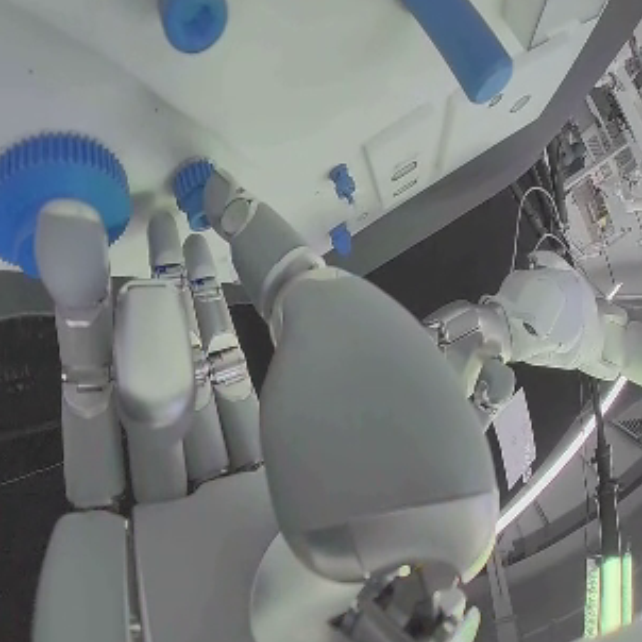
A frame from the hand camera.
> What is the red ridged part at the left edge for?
It's blue, not red, and its purpose isn't clear.
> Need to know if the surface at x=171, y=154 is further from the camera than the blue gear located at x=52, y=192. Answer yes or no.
yes
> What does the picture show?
A grey robotic hand reaches toward a pale panel fitted with blue parts, with another robotic hand and a cluttered room in the background.
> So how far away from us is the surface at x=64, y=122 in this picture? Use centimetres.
5.4 centimeters.
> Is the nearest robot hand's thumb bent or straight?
The thumb is extended fairly straight toward the panel.
